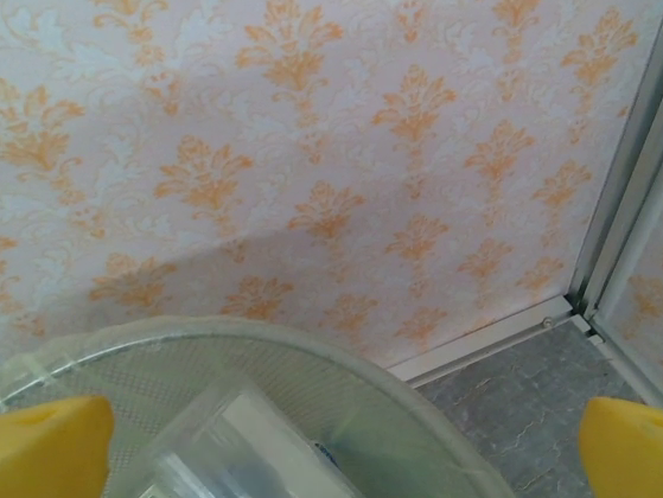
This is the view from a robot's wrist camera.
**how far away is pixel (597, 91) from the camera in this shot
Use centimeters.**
around 34.3 centimeters

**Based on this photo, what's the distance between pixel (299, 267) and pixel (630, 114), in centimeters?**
around 29.8 centimeters

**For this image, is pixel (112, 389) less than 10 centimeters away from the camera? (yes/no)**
no

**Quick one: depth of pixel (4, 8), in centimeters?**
around 20.0 centimeters

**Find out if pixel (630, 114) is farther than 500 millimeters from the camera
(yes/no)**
no

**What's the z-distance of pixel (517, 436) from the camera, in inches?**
around 16.8 inches

